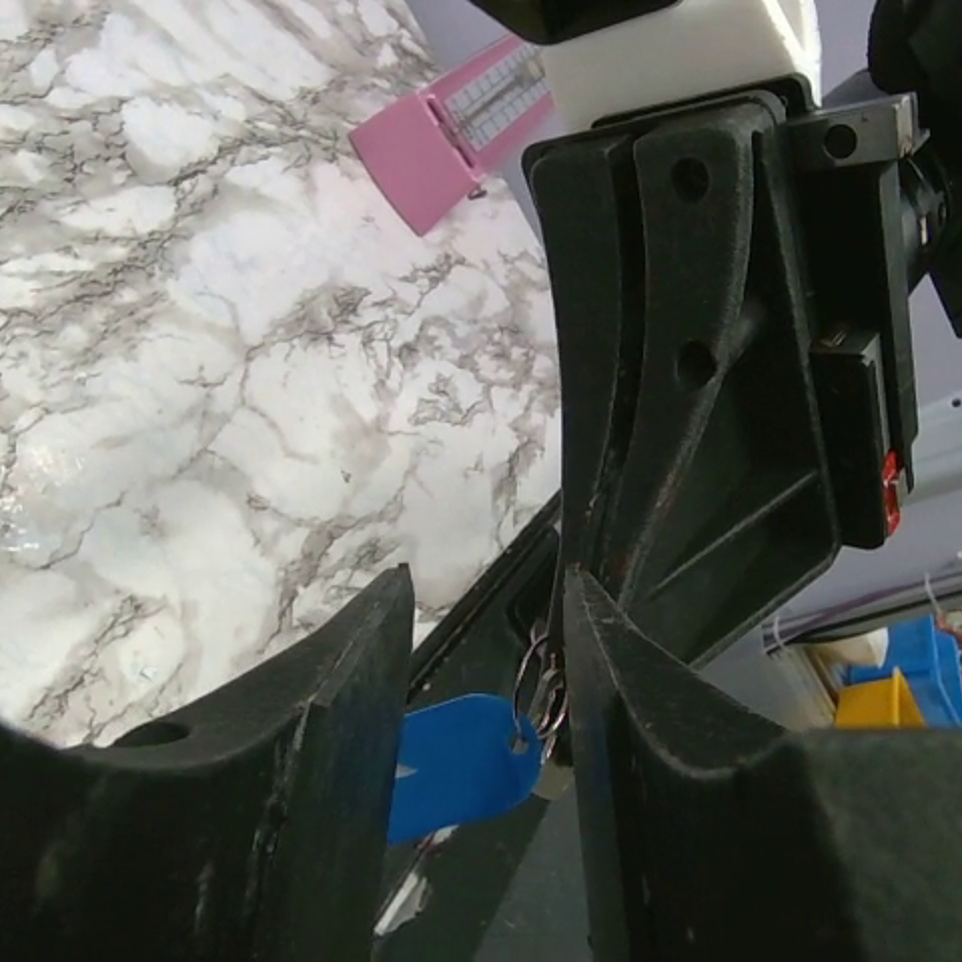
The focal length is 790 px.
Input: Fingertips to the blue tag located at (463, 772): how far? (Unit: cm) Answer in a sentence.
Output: Right now, the blue tag located at (463, 772) is 3.3 centimeters from the gripper tips.
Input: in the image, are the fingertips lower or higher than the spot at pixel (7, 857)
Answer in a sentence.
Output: In the image, the fingertips appear higher than the spot at pixel (7, 857).
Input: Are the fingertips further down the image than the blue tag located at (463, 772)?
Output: No.
